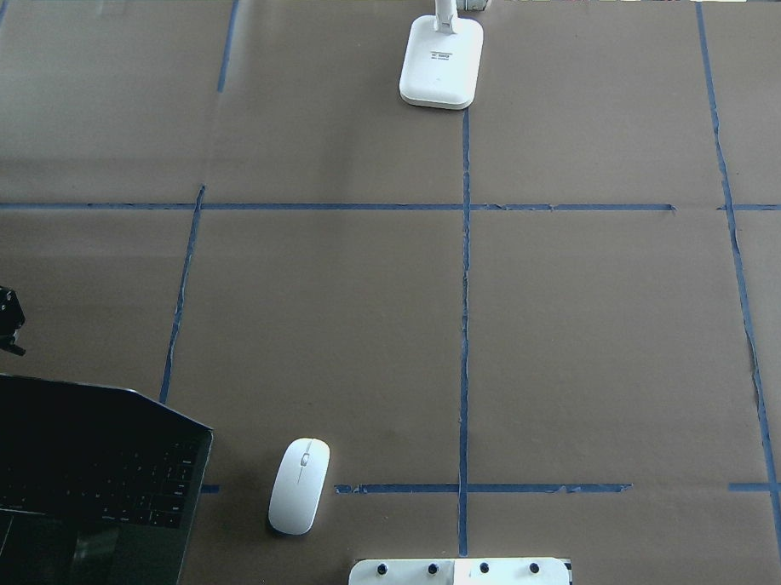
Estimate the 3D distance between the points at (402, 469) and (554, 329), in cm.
27.5
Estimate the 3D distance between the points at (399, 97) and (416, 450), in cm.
55.6
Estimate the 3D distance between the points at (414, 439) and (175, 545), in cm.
31.0
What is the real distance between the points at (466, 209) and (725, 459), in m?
0.495
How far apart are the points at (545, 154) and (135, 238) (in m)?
0.625
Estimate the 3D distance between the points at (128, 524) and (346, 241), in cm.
45.2
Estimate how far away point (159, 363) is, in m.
0.814
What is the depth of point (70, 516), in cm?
73.1
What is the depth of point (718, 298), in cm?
85.3
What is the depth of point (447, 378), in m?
0.807
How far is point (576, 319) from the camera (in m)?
0.840
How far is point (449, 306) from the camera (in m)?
0.840
